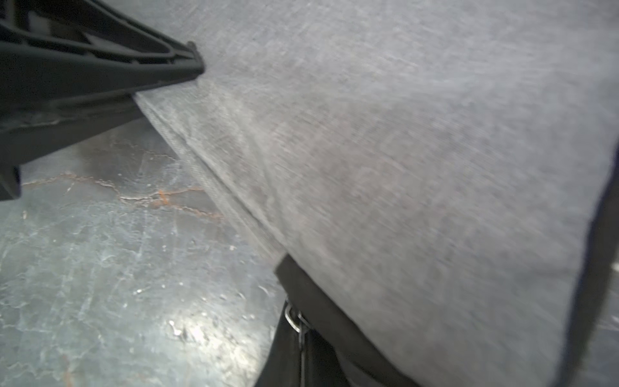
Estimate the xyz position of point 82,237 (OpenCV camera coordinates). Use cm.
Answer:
(-13.2, 2.7, 12.8)

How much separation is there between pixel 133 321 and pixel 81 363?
1.15 inches

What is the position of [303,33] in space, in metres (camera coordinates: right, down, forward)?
(0.000, -0.075, 0.112)

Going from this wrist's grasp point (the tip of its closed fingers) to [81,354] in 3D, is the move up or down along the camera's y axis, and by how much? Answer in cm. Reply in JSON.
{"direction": "down", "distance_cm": 2.6}

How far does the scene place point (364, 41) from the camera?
10.4 centimetres

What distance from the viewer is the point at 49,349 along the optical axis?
0.11 meters

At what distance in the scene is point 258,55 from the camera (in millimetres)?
113

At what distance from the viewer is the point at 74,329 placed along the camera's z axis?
0.369 ft

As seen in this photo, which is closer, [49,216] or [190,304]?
[190,304]

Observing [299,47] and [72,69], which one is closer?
[72,69]

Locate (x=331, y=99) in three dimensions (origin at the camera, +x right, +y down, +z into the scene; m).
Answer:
(0.012, -0.037, 0.095)

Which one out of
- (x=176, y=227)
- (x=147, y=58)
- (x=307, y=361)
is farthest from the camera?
(x=176, y=227)

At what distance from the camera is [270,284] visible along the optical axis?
10.9 centimetres

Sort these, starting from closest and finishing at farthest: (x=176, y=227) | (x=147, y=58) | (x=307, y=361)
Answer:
(x=307, y=361) < (x=147, y=58) < (x=176, y=227)

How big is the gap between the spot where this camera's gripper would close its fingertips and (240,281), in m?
0.04

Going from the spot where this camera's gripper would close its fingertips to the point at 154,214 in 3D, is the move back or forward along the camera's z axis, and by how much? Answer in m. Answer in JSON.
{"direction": "forward", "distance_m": 0.032}

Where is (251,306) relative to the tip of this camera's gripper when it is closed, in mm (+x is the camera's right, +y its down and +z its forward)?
(-27, 3, 12)

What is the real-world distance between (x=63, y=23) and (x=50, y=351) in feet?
0.49

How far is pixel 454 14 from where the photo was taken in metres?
0.10

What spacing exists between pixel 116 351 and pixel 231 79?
0.14 metres

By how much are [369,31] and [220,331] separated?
0.506 ft

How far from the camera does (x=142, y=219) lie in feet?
0.42

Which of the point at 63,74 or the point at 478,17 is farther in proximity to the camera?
the point at 478,17

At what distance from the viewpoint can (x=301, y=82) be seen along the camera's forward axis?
4.00 inches

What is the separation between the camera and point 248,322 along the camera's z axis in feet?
0.34

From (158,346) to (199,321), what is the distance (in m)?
0.02

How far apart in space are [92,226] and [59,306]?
1.60 inches
